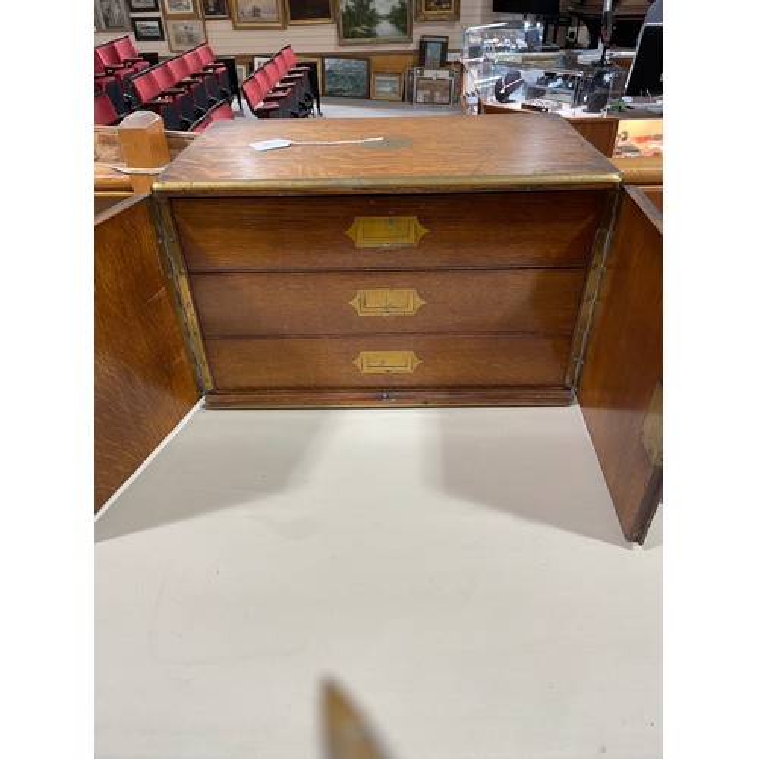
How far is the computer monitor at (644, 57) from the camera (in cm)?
228.5
